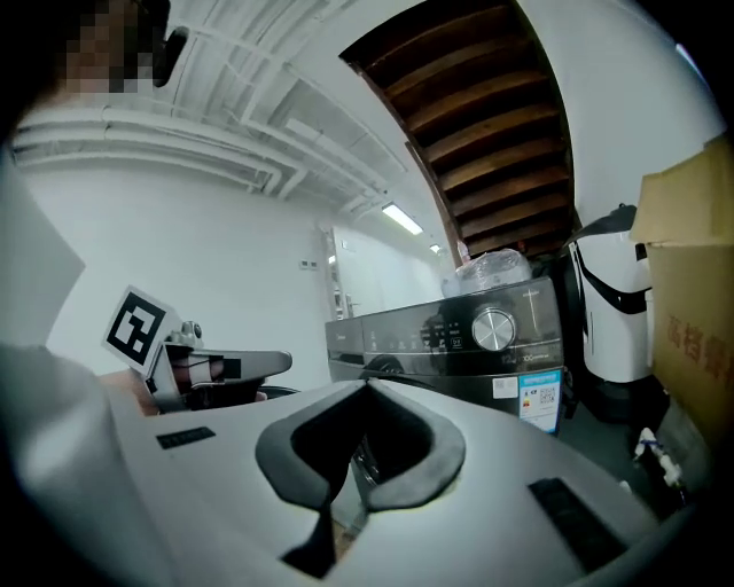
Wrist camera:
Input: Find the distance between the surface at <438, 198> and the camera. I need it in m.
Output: roughly 1.83 meters
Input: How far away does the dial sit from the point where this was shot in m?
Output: roughly 0.22 meters
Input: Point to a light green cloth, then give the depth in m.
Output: not in view
